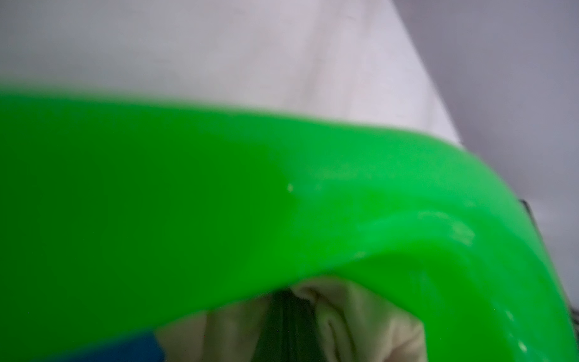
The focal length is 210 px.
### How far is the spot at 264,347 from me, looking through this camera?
Its depth is about 64 mm.

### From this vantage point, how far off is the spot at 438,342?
The spot at 438,342 sits about 120 mm away.

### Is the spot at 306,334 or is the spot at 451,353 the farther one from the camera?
It would be the spot at 451,353.

